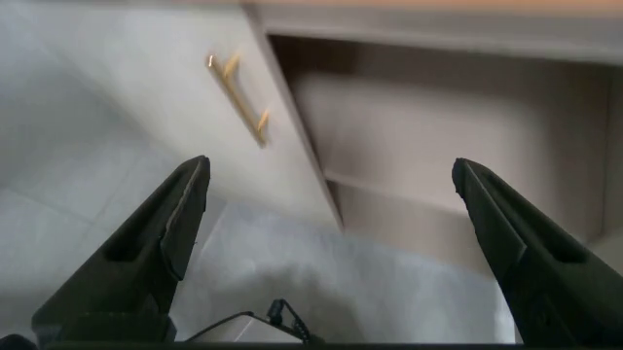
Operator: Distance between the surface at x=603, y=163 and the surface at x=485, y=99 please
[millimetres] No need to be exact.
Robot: 180 mm
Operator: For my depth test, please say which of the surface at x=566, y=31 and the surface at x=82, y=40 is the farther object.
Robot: The surface at x=82, y=40
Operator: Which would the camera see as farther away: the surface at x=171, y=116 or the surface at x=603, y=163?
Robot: The surface at x=171, y=116
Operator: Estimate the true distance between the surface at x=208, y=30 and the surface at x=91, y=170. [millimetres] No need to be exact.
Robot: 514 mm
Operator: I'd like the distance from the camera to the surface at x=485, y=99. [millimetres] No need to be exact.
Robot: 514 mm
